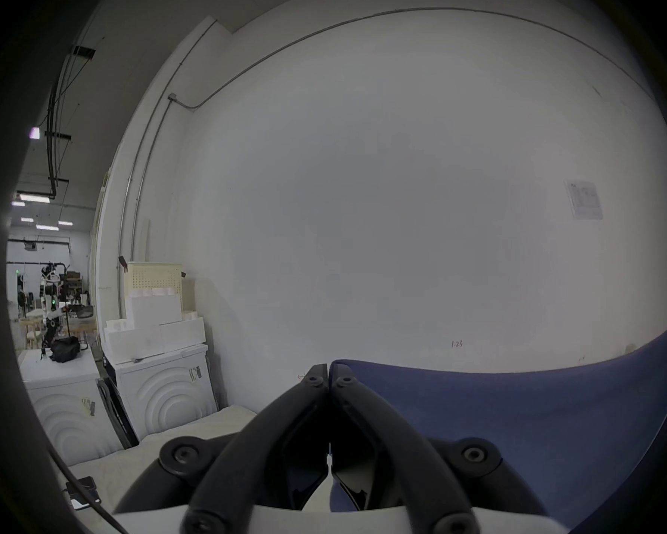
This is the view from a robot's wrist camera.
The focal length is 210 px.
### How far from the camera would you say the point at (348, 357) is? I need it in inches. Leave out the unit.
31.0

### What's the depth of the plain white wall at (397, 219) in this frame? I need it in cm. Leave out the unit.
73.3

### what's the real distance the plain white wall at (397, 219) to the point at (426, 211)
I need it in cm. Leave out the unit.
11.2

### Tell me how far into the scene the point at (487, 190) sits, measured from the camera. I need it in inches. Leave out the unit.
23.4

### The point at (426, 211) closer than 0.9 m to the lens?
yep

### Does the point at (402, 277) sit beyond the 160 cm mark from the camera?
nope

